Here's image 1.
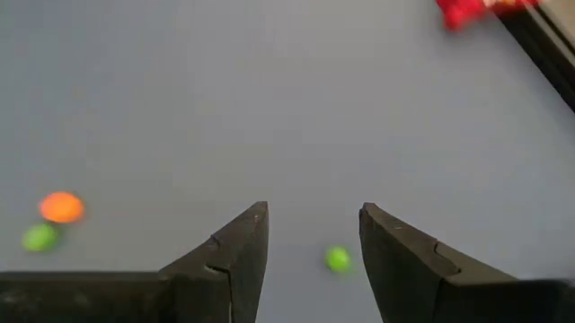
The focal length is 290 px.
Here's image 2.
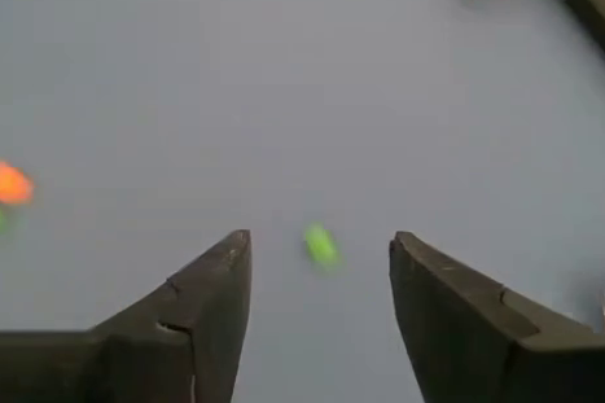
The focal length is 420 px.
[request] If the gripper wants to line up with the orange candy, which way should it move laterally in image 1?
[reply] left
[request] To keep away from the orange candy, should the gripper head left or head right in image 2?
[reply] right
